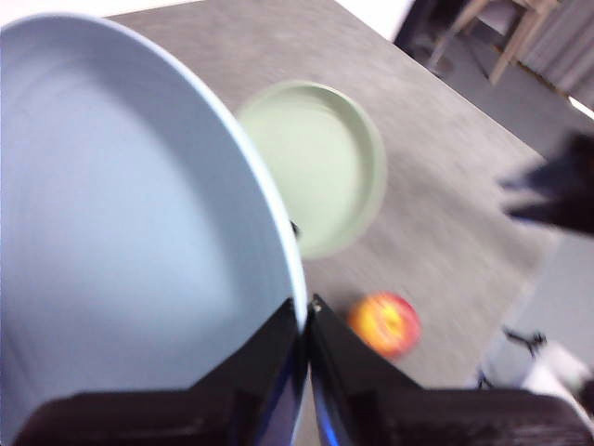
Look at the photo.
**Question:** From the camera's viewpoint, is the spot at (210,217) closer in than the spot at (24,352)?
**Answer:** yes

**Question:** What's nearer the camera in this picture, the spot at (306,395) or the spot at (214,87)?
**Answer:** the spot at (306,395)

**Question:** Estimate the camera's range to the spot at (302,234).
**Answer:** 19.7 inches from the camera.

**Question:** How far does the spot at (350,107) lie from the point of view of this shot?
**Answer:** It's 17.7 inches away.

